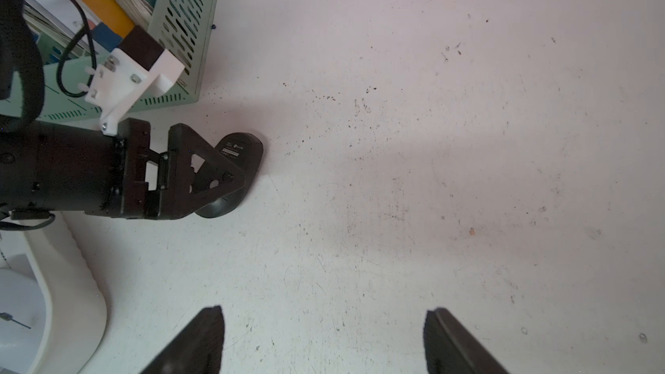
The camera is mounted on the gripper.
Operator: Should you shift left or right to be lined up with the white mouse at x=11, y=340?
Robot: left
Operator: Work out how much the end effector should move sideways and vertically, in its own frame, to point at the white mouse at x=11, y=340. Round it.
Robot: 28 cm to the left, 14 cm down
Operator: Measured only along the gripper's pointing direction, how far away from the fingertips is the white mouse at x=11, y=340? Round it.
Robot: 8 cm
